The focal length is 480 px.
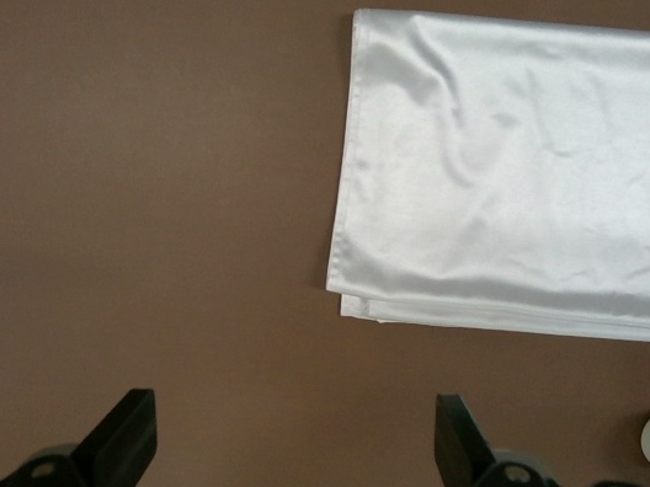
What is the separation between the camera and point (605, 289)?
566mm

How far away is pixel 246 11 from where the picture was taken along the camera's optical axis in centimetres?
52.4

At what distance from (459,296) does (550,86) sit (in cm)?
26.1

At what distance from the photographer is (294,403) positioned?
59.6 cm

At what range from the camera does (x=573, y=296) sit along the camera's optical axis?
566 millimetres

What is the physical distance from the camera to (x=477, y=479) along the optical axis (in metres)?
0.112

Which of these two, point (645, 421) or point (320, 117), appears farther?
point (645, 421)

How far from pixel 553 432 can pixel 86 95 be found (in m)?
0.696

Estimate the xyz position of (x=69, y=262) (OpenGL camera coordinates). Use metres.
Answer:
(-0.306, -0.023, -0.569)

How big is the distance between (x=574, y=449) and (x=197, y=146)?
59.8 cm

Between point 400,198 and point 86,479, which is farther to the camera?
point 400,198

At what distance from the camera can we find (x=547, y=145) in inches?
21.37

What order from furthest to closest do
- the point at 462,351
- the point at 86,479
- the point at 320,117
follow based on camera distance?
the point at 462,351
the point at 320,117
the point at 86,479

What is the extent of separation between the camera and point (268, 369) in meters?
0.589

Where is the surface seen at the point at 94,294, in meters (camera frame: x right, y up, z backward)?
(-0.279, -0.062, -0.575)

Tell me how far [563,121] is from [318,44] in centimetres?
29.2

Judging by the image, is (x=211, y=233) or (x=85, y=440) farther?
(x=211, y=233)

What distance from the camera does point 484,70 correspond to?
52.7 centimetres

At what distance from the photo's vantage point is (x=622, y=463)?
1.994 ft

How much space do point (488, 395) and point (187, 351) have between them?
14.78 inches

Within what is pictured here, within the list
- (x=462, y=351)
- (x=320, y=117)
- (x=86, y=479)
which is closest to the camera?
(x=86, y=479)

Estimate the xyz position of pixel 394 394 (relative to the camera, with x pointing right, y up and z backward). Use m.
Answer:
(0.086, -0.187, -0.594)

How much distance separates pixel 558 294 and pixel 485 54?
0.292 m
